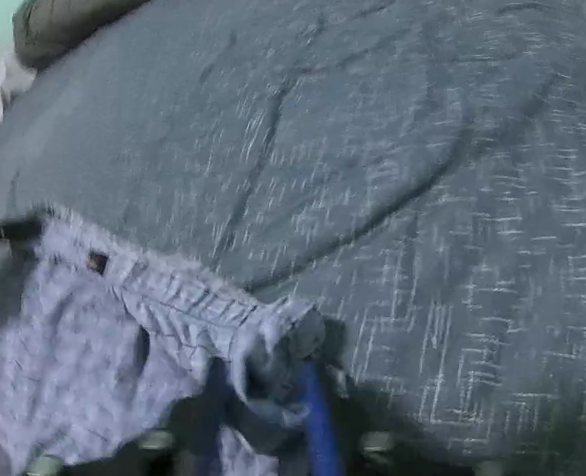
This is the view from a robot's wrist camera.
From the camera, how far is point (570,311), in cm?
12.6
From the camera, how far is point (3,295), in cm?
29.3
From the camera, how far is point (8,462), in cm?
20.4
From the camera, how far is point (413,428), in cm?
13.1
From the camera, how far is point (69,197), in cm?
34.7
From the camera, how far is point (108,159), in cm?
34.9
